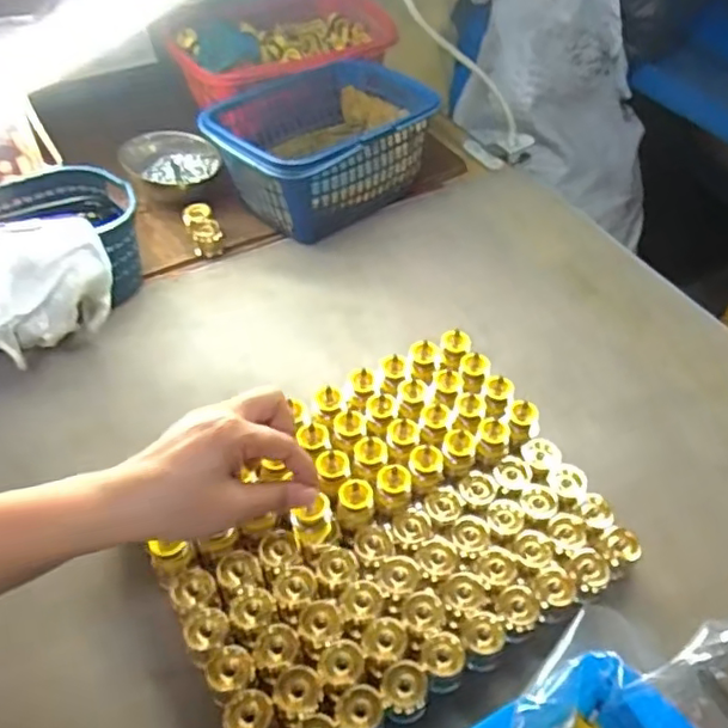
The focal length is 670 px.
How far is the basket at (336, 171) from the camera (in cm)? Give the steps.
Edges: (235, 188), (432, 90)
True span ≈ 26.2 cm
Span in pixels = sqrt((432 - 235)^2 + (188 - 90)^2) = 220 px
Distance from the camera = focal length * true span / span in pixels = 670 * 26.2 / 220 = 79.8 cm
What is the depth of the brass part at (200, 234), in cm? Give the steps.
Edges: (193, 203), (214, 258)
True span ≈ 6.7 cm
Span in pixels = sqrt((214 - 193)^2 + (258 - 203)^2) = 59 px
Distance from the camera = focal length * true span / span in pixels = 670 * 6.7 / 59 = 76.1 cm
